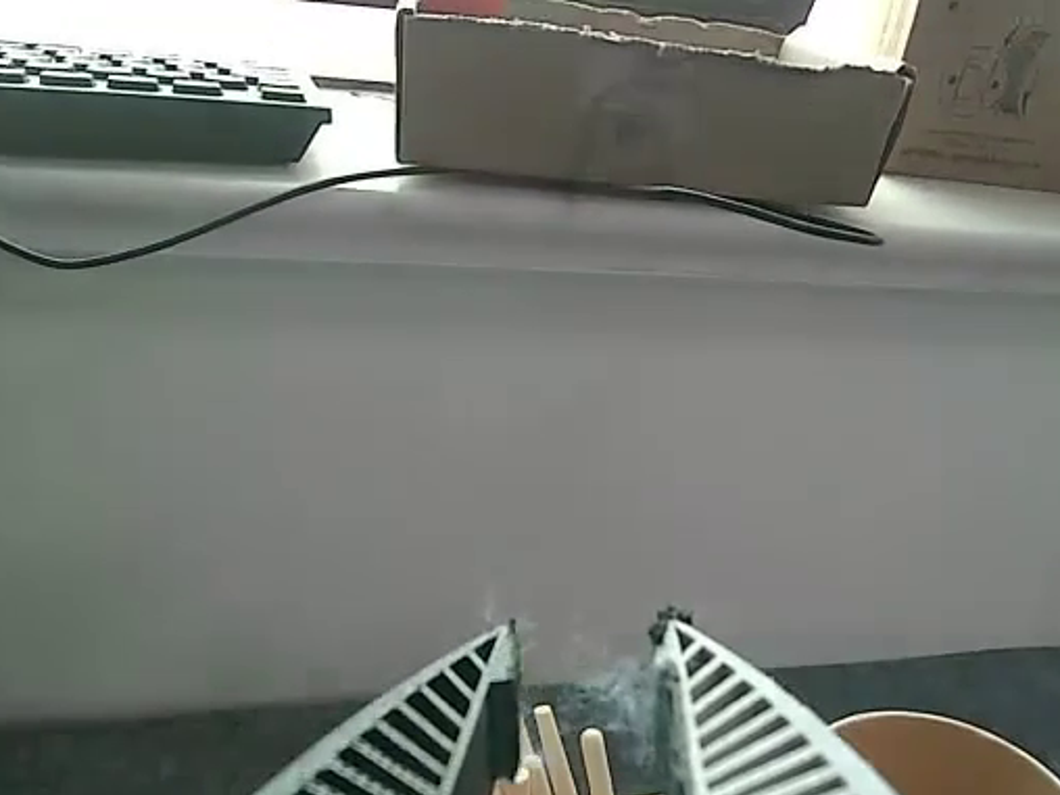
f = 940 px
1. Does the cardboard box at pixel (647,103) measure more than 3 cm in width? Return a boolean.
true
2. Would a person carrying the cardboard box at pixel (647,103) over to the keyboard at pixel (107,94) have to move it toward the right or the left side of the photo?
left
